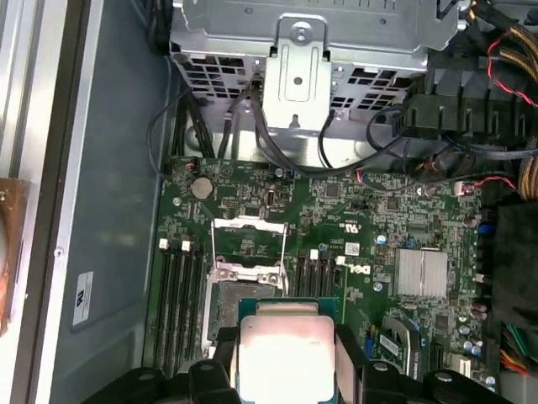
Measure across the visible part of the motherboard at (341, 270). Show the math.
Real size ≈ 30.2 cm
Edge pixels: (152, 266), (475, 273)
Size in pixels = √((475 − 152)² + (273 − 266)²) = 323 px
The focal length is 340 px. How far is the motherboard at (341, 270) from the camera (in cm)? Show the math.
Depth = focal length × real size ÷ size in pixels = 340 × 30.2 ÷ 323 = 31.8 cm
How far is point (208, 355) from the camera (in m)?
0.300
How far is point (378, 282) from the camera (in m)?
0.308
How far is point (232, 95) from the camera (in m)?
0.324
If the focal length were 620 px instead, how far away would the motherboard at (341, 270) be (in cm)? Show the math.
Depth = focal length × real size ÷ size in pixels = 620 × 30.2 ÷ 323 = 58.0 cm
